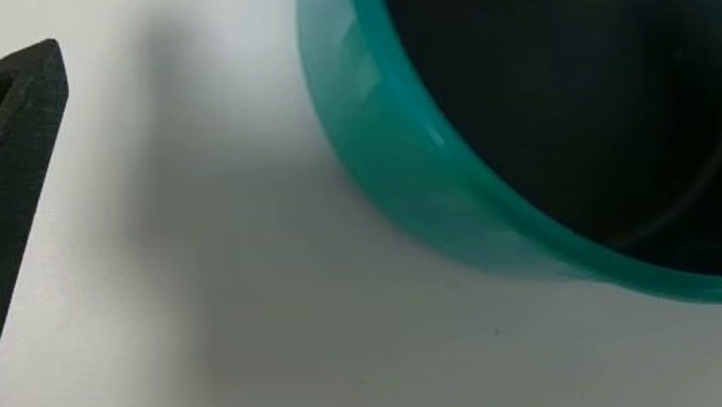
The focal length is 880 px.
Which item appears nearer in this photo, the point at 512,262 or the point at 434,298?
the point at 512,262

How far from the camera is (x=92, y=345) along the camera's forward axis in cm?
17.2

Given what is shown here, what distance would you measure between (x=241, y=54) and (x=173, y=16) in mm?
17

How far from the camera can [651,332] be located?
202 millimetres

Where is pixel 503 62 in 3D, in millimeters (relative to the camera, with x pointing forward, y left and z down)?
(198, -32, -32)

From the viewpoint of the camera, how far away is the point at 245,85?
18.5 centimetres

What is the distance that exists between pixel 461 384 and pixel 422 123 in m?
0.085

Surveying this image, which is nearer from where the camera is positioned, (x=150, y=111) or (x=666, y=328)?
(x=150, y=111)

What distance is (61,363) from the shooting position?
17.1 cm

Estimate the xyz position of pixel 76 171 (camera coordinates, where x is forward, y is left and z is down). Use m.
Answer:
(0.175, 0.058, -0.007)

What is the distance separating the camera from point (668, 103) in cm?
20.5

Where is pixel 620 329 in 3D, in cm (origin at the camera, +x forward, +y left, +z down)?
(20.0, -5.7, 2.7)

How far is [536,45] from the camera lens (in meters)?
0.200

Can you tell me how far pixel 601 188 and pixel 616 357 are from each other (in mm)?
37

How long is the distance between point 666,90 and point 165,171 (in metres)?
0.116

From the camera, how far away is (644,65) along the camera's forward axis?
20.5 centimetres

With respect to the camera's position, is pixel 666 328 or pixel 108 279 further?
pixel 666 328

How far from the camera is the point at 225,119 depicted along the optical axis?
7.20 inches

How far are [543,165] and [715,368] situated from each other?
61 millimetres

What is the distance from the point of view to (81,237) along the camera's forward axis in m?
0.174
